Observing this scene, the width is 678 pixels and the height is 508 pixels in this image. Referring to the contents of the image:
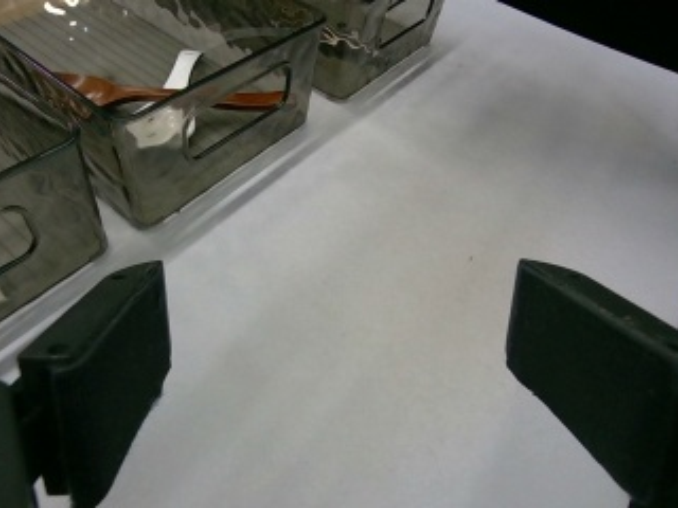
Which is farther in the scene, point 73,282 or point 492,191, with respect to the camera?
point 492,191

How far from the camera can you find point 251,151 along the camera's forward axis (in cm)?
28.7

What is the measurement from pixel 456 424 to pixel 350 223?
4.97 inches

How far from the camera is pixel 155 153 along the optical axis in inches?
8.48

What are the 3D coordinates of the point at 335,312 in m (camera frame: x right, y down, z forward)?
(-0.002, 0.031, 0.242)

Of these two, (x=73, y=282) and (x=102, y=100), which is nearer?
(x=73, y=282)

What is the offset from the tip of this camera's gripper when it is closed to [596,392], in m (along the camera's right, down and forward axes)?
(0.042, 0.015, -0.035)

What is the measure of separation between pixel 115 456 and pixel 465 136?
33.6cm

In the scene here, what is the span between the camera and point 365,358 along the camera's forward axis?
0.229m

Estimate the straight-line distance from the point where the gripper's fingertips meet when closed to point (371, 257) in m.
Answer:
0.156

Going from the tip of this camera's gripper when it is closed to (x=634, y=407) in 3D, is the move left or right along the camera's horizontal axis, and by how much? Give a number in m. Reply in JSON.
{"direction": "right", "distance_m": 0.044}

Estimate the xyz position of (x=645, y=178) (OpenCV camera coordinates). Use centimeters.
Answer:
(23.0, -5.7, 36.5)

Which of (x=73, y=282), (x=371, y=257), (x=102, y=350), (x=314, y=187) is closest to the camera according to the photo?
(x=102, y=350)

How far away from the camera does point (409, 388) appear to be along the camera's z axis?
0.224m

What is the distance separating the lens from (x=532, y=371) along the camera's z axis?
0.093 m

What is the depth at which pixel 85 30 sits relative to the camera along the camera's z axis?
35.1 centimetres

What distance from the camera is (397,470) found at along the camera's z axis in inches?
7.87

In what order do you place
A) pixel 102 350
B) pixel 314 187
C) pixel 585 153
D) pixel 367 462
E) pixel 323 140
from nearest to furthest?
pixel 102 350, pixel 367 462, pixel 314 187, pixel 323 140, pixel 585 153

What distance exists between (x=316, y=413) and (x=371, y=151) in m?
0.190

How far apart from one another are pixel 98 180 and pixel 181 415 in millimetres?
134

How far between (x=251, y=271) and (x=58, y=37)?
26.4 cm

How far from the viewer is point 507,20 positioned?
1.614 feet

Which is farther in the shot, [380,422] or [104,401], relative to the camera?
[380,422]

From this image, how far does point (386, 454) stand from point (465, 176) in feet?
0.657

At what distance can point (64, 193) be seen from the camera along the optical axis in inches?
7.41

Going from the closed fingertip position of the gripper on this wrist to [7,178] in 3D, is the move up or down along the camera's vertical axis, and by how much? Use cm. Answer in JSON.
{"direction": "up", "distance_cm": 3.6}

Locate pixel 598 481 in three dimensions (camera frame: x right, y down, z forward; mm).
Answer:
(116, 103, 215)
